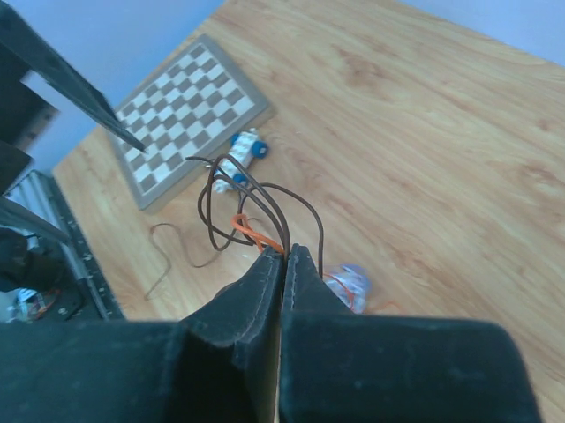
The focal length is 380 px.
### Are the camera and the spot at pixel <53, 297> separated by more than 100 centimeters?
no

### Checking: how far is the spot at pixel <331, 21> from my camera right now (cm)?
approximately 69.3 centimeters

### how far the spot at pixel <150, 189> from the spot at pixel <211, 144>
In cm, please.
approximately 13.4 centimeters

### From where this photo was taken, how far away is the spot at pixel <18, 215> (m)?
approximately 0.274 meters

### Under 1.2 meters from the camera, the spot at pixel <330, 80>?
yes

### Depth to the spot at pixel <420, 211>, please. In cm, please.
approximately 49.2 centimeters

